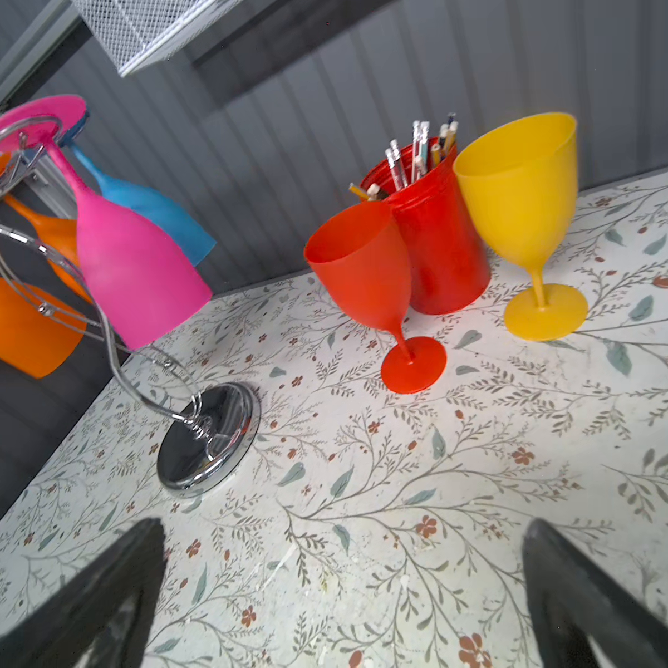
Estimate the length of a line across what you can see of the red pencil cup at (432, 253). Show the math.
True span ~ 14.8 cm
Edge pixels: (413, 183), (449, 312)
Span in pixels = sqrt((449 - 413)**2 + (312 - 183)**2) = 134 px
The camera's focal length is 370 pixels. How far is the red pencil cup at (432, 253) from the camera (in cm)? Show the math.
Depth = focal length * true span / span in pixels = 370 * 14.8 / 134 = 40.9 cm
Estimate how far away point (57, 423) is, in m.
0.715
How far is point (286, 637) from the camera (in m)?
0.283
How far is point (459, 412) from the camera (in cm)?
34.4
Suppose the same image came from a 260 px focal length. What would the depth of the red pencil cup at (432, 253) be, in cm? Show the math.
Depth = focal length * true span / span in pixels = 260 * 14.8 / 134 = 28.7 cm
